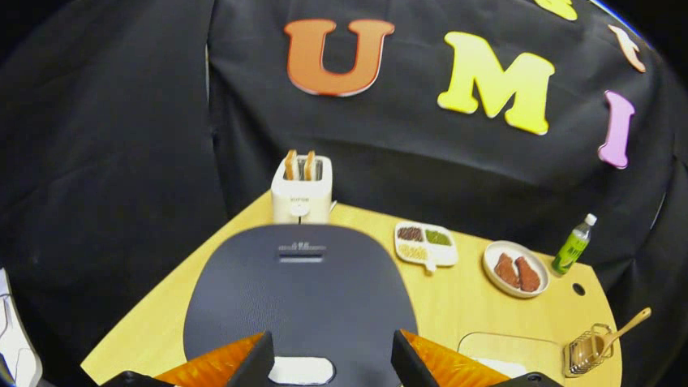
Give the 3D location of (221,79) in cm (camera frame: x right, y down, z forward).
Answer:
(-39.6, -44.1, 71.2)

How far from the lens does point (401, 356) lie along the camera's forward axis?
0.115 metres

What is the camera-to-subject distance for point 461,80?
0.586 meters

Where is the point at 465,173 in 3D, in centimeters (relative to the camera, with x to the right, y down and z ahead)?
(34.1, -7.4, 67.6)

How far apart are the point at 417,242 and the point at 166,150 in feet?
2.531

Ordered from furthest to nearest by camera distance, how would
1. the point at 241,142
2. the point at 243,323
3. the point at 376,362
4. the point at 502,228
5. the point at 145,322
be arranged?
1. the point at 241,142
2. the point at 502,228
3. the point at 145,322
4. the point at 243,323
5. the point at 376,362

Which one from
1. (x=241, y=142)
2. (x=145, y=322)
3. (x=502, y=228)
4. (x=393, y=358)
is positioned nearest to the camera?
(x=393, y=358)

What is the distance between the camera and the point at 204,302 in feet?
0.606

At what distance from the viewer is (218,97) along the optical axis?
0.742 meters

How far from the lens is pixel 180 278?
408 mm

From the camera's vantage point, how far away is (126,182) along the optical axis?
1.822ft

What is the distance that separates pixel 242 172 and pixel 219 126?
0.208 metres

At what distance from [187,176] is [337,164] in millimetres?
494

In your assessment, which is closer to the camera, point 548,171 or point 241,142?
point 548,171

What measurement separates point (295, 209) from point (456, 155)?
0.477 metres

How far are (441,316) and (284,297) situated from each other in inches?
12.59

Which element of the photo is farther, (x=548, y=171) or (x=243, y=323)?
(x=548, y=171)

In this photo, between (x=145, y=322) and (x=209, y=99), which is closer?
(x=145, y=322)

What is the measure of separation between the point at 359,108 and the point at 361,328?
0.647m

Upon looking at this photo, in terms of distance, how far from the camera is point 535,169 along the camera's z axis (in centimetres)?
59.5

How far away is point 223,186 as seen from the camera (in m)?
0.892

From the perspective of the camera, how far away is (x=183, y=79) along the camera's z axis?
615 millimetres

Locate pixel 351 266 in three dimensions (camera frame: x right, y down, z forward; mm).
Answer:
(8, 81, 246)
